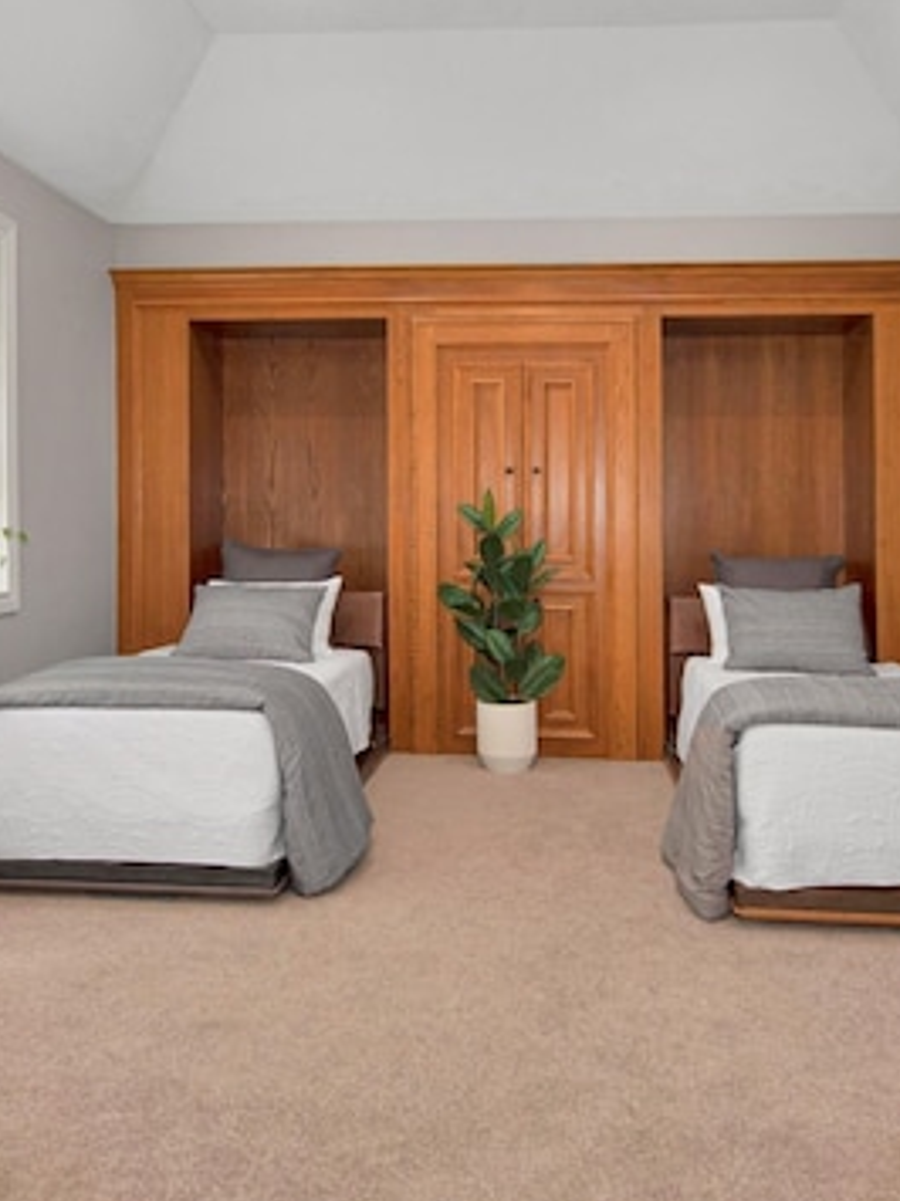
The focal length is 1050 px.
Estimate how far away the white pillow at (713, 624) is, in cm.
487.3
